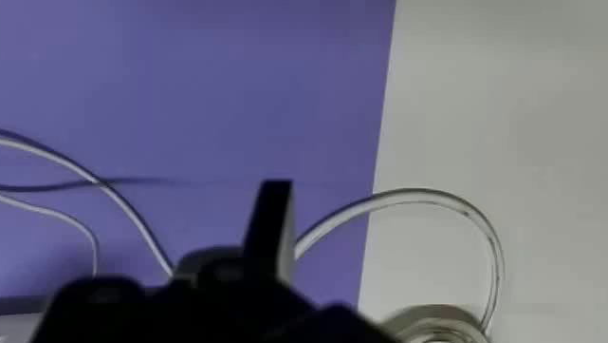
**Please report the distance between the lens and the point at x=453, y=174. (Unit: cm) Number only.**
50.3

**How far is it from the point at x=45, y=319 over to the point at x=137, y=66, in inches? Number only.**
14.1

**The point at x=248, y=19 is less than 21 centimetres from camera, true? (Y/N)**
N

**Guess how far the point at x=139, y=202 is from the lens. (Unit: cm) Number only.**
46.4

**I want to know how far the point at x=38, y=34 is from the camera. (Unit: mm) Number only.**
432

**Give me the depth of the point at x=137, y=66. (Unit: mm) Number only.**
447

